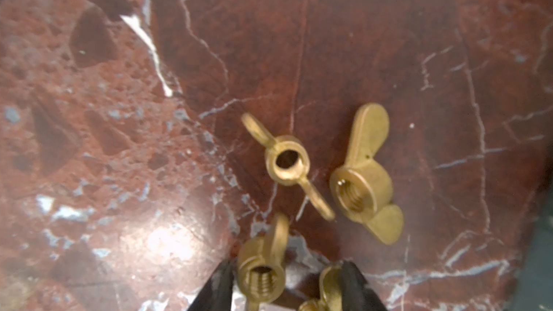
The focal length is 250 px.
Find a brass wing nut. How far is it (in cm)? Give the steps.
Location: (361, 182)
Edges: (354, 119), (371, 232)
Size in pixels = sqrt((371 - 354)^2 + (232 - 119)^2) = 114 px
True size ≈ 3.7 cm
Depth = focal length * true size / size in pixels = 250 * 3.7 / 114 = 8.1 cm
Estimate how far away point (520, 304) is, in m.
0.10
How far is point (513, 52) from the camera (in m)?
0.09
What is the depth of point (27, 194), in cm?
8.8
